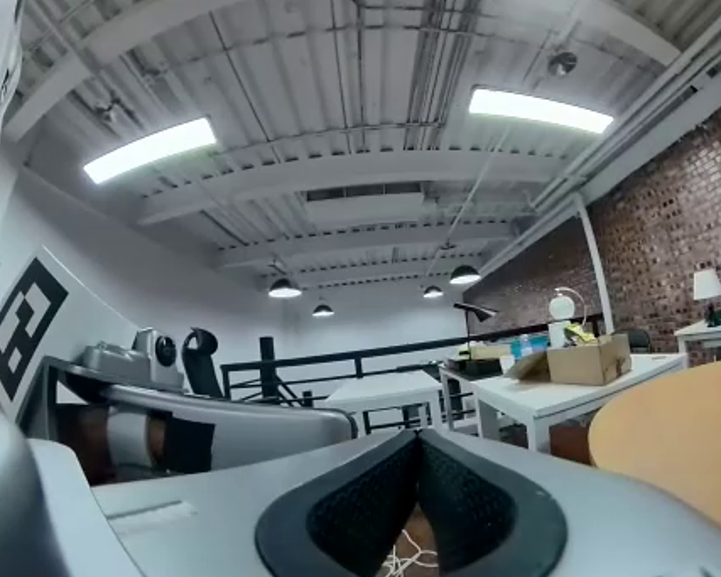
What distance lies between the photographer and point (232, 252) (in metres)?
4.380

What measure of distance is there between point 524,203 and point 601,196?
1057 millimetres

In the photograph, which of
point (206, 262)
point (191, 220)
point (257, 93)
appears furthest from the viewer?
point (206, 262)

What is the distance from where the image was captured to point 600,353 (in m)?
0.530

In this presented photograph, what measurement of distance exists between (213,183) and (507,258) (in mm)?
4790

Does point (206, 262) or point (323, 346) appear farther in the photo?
point (323, 346)

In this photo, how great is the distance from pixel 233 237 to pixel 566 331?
4.469 meters

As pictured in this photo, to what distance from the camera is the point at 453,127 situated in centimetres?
208.7

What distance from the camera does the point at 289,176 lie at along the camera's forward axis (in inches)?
98.58

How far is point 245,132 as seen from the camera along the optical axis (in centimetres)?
209.7

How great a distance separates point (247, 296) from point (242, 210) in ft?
7.676

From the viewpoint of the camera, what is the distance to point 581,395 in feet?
1.636

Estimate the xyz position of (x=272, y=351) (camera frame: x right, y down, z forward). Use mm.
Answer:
(-1251, 866, 3511)

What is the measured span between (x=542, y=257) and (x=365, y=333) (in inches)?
145.54

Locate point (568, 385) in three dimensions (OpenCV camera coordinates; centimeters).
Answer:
(68.6, 32.8, 62.7)

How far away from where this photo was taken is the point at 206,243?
409.8 centimetres

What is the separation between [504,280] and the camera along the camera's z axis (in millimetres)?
4579

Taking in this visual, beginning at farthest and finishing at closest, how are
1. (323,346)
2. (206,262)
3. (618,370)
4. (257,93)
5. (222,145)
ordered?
(323,346), (206,262), (222,145), (257,93), (618,370)

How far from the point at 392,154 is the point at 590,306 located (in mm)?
2983

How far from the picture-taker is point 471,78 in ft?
5.082

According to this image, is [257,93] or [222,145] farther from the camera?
[222,145]

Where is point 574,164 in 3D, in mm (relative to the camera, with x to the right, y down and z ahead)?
(2067, -1327, 1835)
